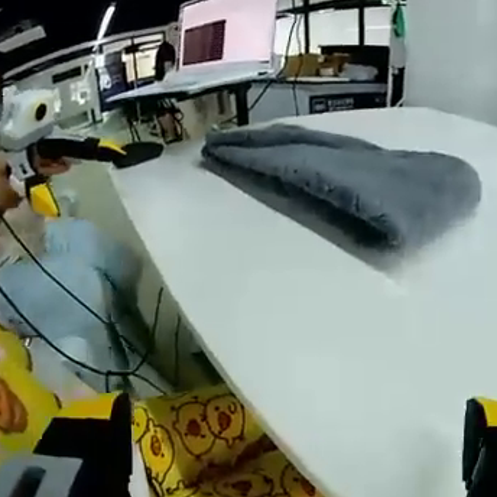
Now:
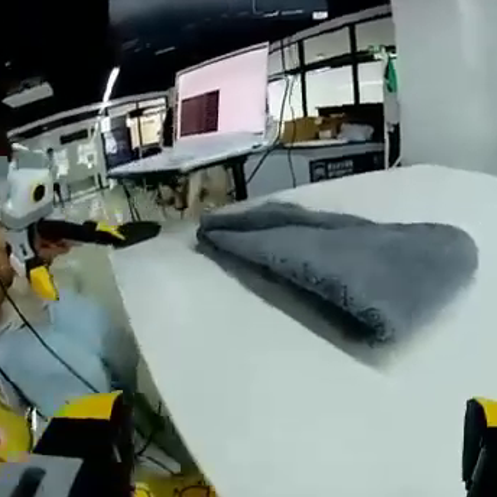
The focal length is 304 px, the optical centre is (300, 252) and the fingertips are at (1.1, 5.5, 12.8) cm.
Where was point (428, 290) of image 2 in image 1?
[435, 211]
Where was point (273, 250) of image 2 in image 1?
[285, 163]
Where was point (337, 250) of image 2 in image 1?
[347, 166]
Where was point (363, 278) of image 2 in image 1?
[373, 191]
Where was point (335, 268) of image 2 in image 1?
[347, 180]
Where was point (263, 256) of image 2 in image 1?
[275, 167]
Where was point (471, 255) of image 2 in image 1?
[475, 186]
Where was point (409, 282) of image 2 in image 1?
[416, 201]
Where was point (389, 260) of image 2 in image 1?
[396, 181]
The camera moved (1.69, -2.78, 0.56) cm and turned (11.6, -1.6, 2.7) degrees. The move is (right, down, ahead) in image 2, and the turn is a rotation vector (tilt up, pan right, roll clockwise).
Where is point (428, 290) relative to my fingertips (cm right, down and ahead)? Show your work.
Match in image 1: (435, 211)
Lens distortion: too large to triangulate
Estimated depth ≈ 25.8 cm
Right of the camera ≈ 11.7 cm
Down from the camera ≈ 3.5 cm
From the fingertips = (right, down, depth) - fingertips = (11.7, 3.5, 25.8) - (1.1, 5.5, 12.8) = (10.6, -2.0, 13.0) cm
Between the fingers? no
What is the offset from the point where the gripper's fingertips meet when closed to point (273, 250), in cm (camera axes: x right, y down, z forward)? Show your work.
Match in image 1: (285, 163)
Lens distortion: too large to triangulate
Estimated depth ≈ 31.9 cm
Right of the camera = (x - centre x) * depth / focal length = (273 - 300) * 31.9 / 304 = -2.8 cm
Down from the camera = (y - centre y) * depth / focal length = (250 - 252) * 31.9 / 304 = -0.2 cm
From the fingertips = (right, down, depth) - fingertips = (-2.8, -0.2, 31.9) - (1.1, 5.5, 12.8) = (-3.9, -5.7, 19.1) cm
Between the fingers? no
